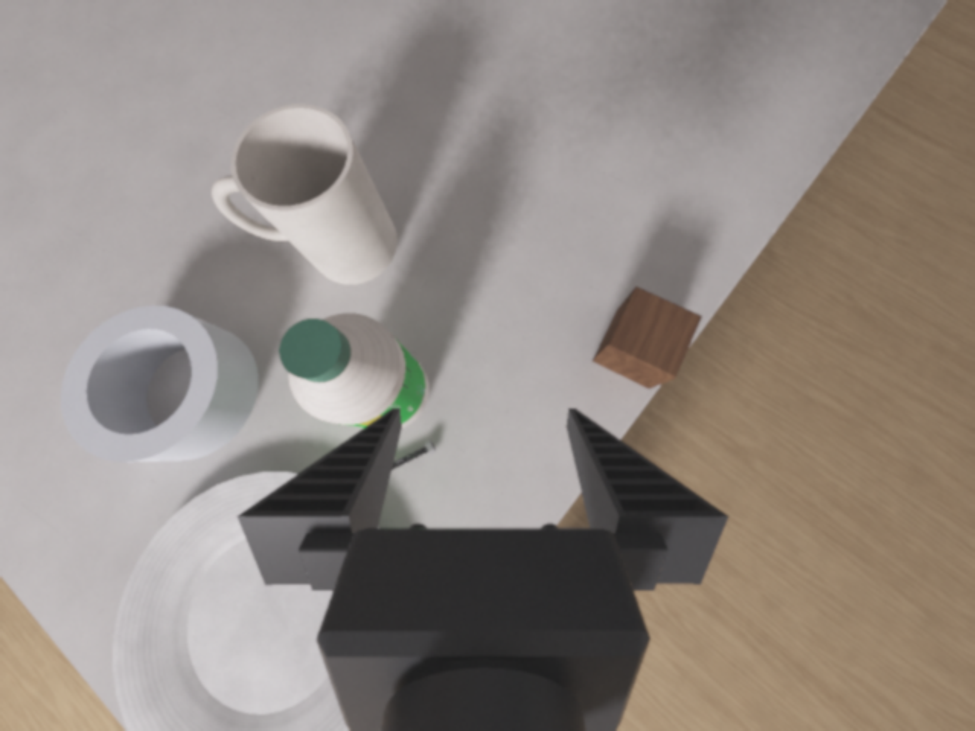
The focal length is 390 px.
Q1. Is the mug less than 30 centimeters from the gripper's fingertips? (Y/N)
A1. Y

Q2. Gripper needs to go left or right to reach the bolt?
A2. left

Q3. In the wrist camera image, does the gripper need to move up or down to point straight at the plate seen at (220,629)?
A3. down

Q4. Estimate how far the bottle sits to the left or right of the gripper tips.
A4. left 6.8 centimeters

